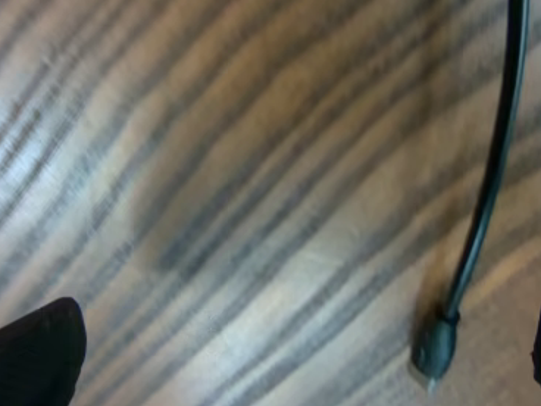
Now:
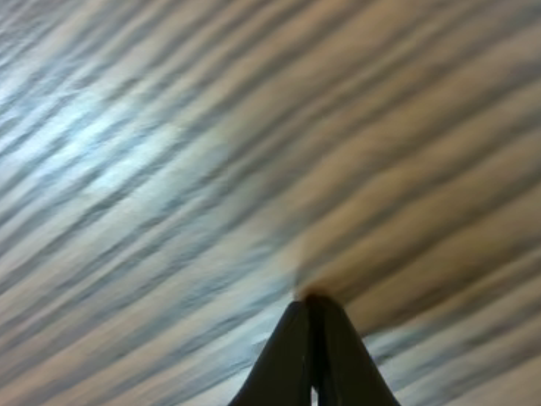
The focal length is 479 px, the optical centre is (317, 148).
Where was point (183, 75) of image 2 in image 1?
out of view
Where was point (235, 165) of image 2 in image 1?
[18, 123]
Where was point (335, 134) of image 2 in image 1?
[95, 76]
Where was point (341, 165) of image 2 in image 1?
[109, 102]
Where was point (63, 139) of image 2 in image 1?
out of view
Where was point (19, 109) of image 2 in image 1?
out of view
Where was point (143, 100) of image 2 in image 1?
out of view
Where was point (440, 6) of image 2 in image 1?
out of view
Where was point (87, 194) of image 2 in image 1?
out of view
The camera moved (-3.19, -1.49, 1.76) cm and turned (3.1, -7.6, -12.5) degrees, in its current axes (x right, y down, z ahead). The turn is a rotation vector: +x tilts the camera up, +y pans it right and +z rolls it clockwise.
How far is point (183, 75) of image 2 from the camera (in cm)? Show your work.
Match in image 1: out of view, so can't triangulate
Depth by eye ≈ 8.6 cm
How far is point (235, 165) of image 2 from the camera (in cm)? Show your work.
Match in image 1: (18, 123)
Lens distortion: small
Corrected for the turn = (18, 123) rotated by (-3.1, 7.6, 12.5) degrees = (109, 97)
Disparity in x = 109 - 235 = -126 px
Pixels from centre = 109 - 317 = -208 px
Depth = (focal length * move right - pixels from centre * move ahead) / disparity = (479 * (-3.19) - (-208) * 1.76) / (-126) = (-1528.01 - (-366.08)) / (-126) = -1161.93 / (-126) = 9.2 cm
